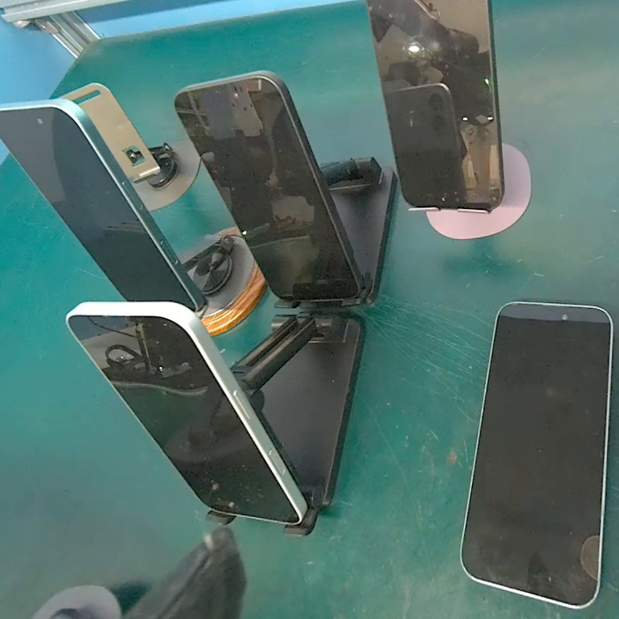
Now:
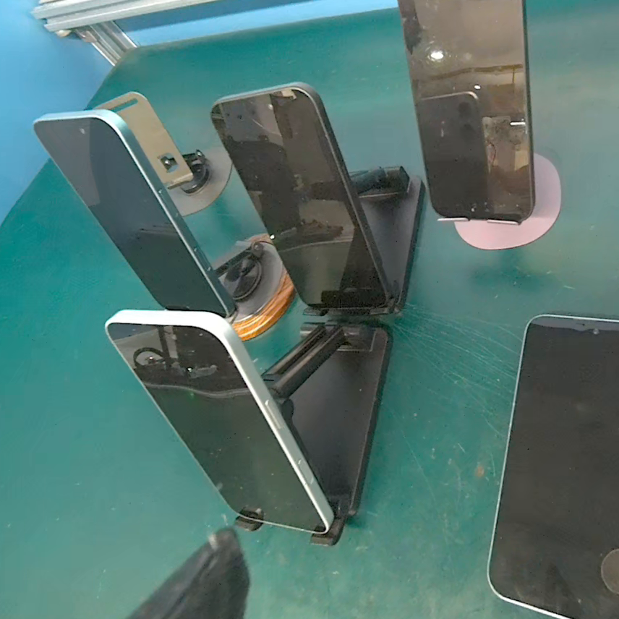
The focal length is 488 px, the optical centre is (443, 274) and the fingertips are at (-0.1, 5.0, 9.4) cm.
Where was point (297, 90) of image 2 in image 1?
[263, 79]
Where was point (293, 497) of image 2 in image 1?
[265, 489]
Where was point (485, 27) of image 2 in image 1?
[451, 17]
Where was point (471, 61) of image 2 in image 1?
[439, 52]
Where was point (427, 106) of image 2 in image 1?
[397, 97]
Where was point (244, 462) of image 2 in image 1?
[215, 456]
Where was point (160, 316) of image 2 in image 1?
[123, 307]
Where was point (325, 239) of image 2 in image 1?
[299, 235]
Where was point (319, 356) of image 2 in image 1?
[291, 348]
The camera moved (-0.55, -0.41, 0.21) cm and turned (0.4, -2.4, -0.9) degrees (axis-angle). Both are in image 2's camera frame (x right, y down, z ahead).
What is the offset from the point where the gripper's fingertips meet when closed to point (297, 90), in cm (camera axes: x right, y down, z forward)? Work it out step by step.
Same point in image 1: (263, 79)
Lens distortion: small
With the camera's turn undone = (263, 79) rotated by (-0.4, 2.4, 0.9) degrees = (289, 83)
Shift in x = 289 - 297 = -8 px, too small to triangulate
Estimated depth ~ 25.7 cm
Right of the camera ~ -7.7 cm
Down from the camera ~ -9.1 cm
From the fingertips = (right, down, depth) - fingertips = (-7.7, -9.1, 25.7) - (-0.1, 5.0, 9.4) = (-7.6, -14.1, 16.3) cm
Between the fingers? no
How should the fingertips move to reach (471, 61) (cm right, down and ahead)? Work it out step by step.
Same point in image 1: (439, 52)
Lens distortion: small
With the camera's turn undone = (439, 52) rotated by (-0.4, 2.4, 0.9) degrees = (463, 56)
Shift in x = 463 - 471 = -8 px, too small to triangulate
Estimated depth ~ 27.0 cm
Right of the camera ~ 1.5 cm
Down from the camera ~ -11.0 cm
From the fingertips = (right, down, depth) - fingertips = (1.5, -11.0, 27.0) - (-0.1, 5.0, 9.4) = (1.6, -16.0, 17.6) cm
Between the fingers? no
